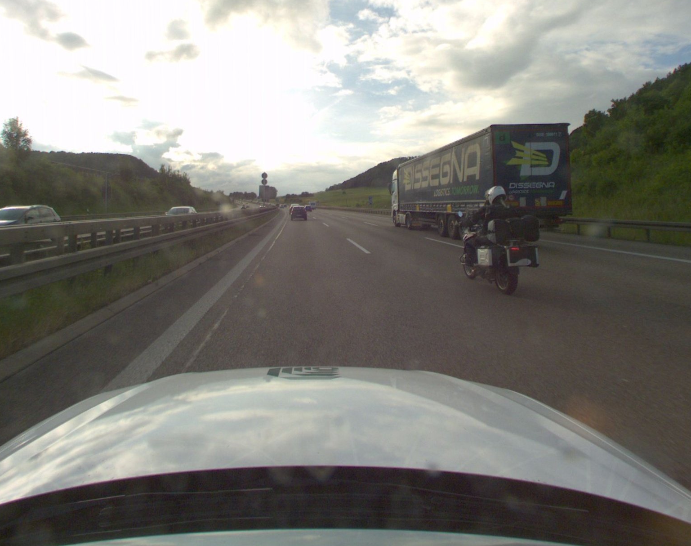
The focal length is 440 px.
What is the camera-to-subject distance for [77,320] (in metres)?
5.38

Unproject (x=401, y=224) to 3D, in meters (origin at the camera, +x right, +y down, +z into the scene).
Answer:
(3.42, -3.13, 28.08)

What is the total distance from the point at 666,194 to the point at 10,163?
171 feet

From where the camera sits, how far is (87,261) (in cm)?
626

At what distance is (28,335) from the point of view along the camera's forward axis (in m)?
4.46

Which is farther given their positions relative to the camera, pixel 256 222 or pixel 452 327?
pixel 256 222

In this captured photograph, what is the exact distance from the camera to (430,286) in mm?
8398

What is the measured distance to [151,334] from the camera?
518 cm

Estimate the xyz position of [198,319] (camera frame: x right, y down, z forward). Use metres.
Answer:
(-2.02, 0.61, 5.90)

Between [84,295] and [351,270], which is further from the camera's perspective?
[351,270]

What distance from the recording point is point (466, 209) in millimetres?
17205

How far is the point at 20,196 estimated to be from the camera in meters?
38.1

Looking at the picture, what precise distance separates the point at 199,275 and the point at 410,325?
216 inches

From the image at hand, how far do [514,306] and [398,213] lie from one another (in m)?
22.6

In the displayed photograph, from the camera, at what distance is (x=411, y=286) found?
846cm

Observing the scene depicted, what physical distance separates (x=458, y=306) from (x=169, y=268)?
619 cm

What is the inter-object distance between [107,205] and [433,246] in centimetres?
5574

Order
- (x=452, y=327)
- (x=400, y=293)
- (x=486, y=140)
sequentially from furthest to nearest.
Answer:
(x=486, y=140) → (x=400, y=293) → (x=452, y=327)

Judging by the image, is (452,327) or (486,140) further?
(486,140)

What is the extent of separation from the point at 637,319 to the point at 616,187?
26813 millimetres

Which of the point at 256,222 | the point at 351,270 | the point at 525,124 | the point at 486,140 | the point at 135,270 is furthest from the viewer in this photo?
the point at 256,222

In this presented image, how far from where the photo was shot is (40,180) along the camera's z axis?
152ft

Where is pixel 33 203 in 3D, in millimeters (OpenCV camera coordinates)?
(-31124, -6626, 39718)
